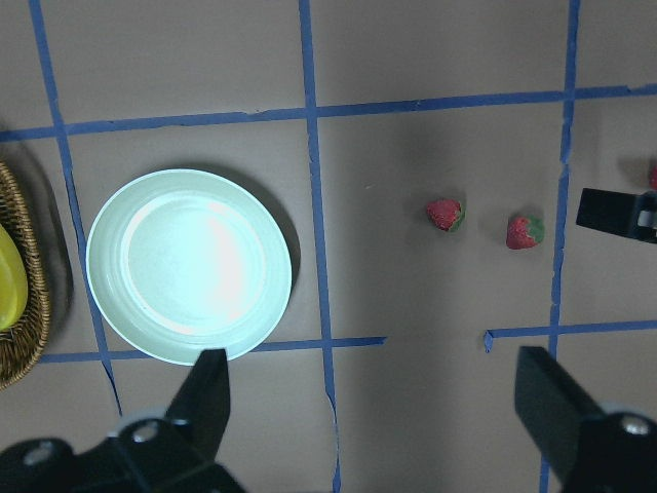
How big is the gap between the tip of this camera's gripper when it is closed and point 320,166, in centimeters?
32.1

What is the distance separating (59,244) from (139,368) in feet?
0.50

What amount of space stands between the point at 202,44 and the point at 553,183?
35.3 cm

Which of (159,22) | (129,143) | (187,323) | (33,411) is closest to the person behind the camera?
(159,22)

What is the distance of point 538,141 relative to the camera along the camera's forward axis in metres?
0.45

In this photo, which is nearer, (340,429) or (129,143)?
(129,143)

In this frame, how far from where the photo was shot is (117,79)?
1.436ft

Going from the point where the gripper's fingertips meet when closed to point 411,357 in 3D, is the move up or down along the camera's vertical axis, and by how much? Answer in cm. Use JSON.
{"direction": "down", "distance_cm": 8.3}

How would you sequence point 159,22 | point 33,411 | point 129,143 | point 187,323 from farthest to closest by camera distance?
1. point 33,411
2. point 187,323
3. point 129,143
4. point 159,22

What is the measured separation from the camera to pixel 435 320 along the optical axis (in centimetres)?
50.1

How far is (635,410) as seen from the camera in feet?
1.75

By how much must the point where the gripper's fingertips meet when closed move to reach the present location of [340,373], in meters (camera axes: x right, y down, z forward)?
(-0.008, 0.100, 0.358)

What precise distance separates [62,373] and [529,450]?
1.725ft

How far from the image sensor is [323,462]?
1.800 ft

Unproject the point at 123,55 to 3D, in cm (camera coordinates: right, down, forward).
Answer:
(-19.3, -17.1, 43.3)

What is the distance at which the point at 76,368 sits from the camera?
517 mm

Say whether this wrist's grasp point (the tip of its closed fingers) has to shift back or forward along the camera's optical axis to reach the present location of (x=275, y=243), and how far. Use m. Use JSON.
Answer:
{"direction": "forward", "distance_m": 0.305}

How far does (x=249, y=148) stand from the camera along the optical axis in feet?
1.49

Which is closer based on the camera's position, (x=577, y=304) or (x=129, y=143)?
(x=129, y=143)

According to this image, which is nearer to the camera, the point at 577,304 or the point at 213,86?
the point at 213,86

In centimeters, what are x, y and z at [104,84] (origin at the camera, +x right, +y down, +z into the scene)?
(-21.4, -14.7, 43.9)

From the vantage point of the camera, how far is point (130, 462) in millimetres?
90

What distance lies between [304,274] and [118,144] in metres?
0.22

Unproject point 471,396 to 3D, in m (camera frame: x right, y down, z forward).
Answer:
(0.148, 0.167, 0.526)

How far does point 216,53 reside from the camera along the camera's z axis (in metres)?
0.43

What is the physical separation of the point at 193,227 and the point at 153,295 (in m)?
0.08

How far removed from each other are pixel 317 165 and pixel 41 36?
27.3 centimetres
